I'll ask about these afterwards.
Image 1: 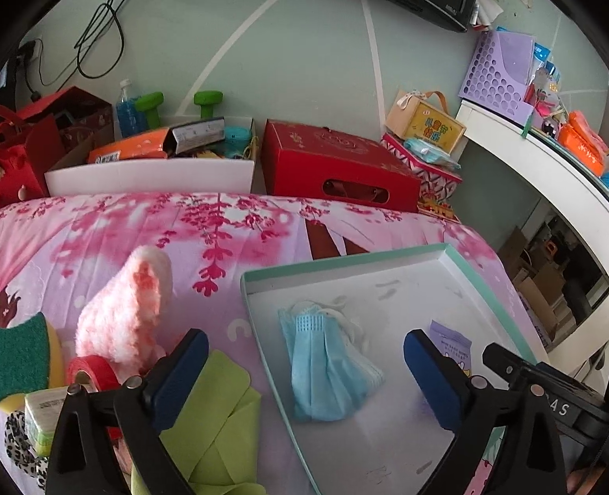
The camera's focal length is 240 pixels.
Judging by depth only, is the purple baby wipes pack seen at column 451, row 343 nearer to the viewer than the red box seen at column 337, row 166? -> Yes
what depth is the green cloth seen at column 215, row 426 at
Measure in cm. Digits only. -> 11.7
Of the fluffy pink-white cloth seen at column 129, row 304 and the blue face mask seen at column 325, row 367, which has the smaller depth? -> fluffy pink-white cloth
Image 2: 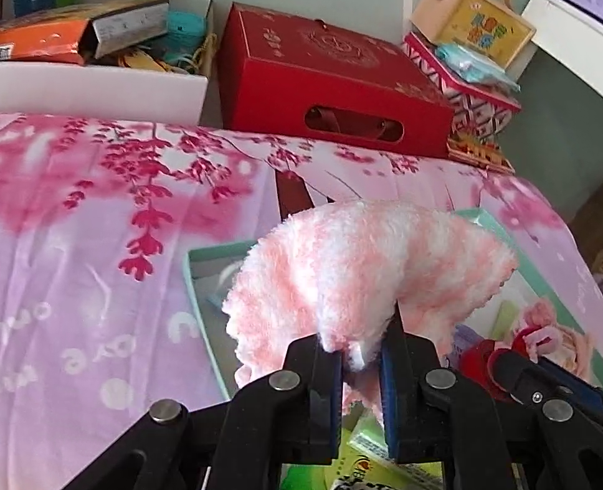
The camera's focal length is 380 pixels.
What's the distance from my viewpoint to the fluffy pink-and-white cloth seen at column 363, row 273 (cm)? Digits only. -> 11.2
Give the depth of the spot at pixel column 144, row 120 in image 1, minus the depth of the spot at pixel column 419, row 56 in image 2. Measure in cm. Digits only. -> -17.0
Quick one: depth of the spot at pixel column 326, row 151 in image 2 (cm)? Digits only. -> 39.2
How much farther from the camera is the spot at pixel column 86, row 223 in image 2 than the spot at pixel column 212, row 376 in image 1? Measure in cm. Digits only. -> 10.3
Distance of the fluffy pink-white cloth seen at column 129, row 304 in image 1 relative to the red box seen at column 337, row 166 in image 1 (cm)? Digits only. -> 40.9
